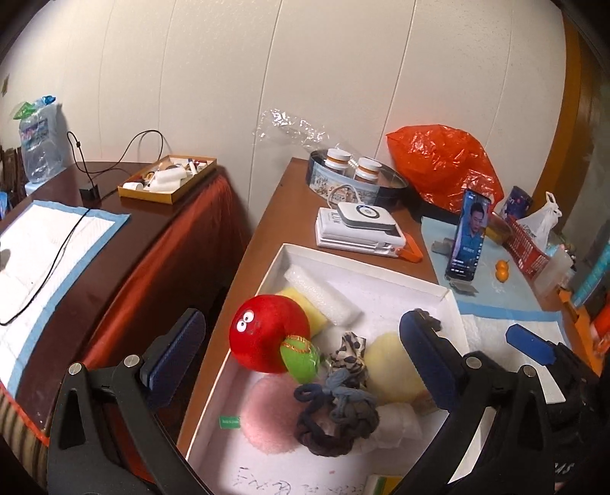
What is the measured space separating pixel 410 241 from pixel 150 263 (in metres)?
0.512

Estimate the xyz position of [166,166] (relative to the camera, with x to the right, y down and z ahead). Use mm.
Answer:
(-428, -258, 621)

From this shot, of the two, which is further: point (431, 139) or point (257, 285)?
point (431, 139)

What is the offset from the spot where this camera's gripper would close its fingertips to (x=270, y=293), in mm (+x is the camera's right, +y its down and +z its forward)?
(-37, 17, 141)

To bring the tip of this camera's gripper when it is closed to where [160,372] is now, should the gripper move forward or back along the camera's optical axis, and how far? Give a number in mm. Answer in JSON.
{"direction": "back", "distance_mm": 67}

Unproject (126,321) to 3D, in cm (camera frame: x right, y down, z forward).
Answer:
(-29.1, 12.2, 29.5)

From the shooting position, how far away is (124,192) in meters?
0.502

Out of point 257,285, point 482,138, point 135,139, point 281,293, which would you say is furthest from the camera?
point 135,139

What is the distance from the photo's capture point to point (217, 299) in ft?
2.454

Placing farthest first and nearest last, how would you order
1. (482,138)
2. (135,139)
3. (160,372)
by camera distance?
(135,139) → (482,138) → (160,372)

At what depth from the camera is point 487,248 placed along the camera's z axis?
0.505 m

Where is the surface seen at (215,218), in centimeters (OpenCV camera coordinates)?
(-26.4, -9.1, 67.5)

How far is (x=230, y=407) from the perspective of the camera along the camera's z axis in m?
0.163

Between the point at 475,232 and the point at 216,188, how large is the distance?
692 millimetres

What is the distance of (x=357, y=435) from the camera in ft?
0.377

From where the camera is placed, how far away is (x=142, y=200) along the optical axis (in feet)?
1.689

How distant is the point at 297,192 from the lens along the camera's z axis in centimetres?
51.6

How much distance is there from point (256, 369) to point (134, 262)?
0.344m

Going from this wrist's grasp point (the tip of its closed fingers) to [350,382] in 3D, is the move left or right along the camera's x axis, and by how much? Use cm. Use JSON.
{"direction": "right", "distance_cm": 3.8}

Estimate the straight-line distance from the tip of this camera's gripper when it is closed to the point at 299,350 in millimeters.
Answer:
50

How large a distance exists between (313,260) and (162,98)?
2.646ft

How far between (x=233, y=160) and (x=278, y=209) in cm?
42.6

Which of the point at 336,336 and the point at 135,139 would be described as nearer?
the point at 336,336

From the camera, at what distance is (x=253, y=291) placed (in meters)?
0.275

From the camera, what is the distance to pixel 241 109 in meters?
0.634

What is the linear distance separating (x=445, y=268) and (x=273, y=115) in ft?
1.866

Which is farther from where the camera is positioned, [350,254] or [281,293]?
[350,254]
